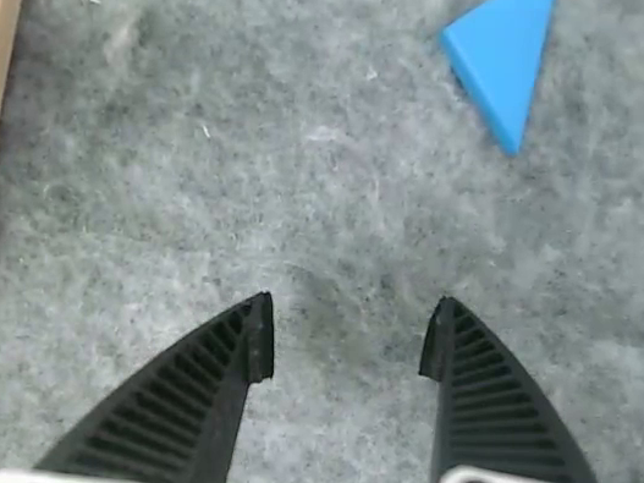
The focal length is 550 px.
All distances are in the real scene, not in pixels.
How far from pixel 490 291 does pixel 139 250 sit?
9.0 centimetres

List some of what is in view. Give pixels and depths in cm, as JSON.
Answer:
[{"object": "light blue triangle", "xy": [507, 54], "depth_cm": 13.1}]

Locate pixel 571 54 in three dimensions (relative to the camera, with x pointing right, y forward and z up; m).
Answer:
(0.063, 0.140, 0.047)

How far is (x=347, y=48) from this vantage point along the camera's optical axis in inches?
5.31

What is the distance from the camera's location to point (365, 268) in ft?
0.46

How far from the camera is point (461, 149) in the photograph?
0.458ft

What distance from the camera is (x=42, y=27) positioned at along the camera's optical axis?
0.13 m

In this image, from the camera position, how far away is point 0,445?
14.0 centimetres

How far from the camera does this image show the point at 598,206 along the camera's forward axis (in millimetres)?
144

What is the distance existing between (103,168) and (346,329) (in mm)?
73

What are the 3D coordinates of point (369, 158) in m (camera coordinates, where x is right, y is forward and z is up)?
(0.012, 0.138, 0.021)

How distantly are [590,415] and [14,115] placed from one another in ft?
0.55

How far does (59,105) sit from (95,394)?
0.238 feet

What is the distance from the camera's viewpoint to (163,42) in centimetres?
13.2

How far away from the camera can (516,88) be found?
0.13 m
